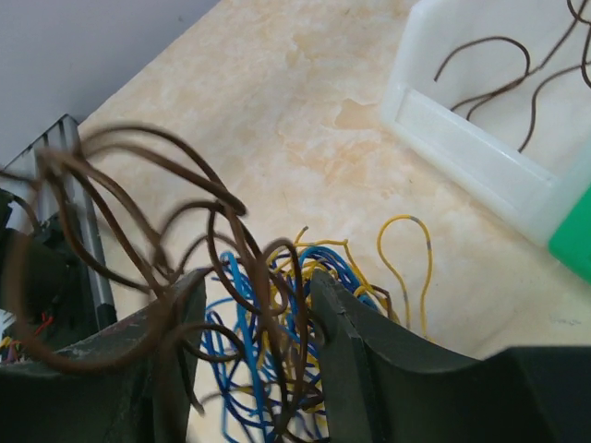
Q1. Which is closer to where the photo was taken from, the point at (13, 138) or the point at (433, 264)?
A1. The point at (433, 264)

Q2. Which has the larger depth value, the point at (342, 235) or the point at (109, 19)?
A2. The point at (109, 19)

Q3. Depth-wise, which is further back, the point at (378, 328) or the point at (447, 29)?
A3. The point at (447, 29)

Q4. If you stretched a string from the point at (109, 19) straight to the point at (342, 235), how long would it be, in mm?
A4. 463 millimeters

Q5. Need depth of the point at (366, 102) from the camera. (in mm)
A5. 307 millimeters

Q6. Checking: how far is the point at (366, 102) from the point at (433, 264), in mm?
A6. 143 millimeters

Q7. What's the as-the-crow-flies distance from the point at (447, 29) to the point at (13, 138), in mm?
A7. 579 millimeters

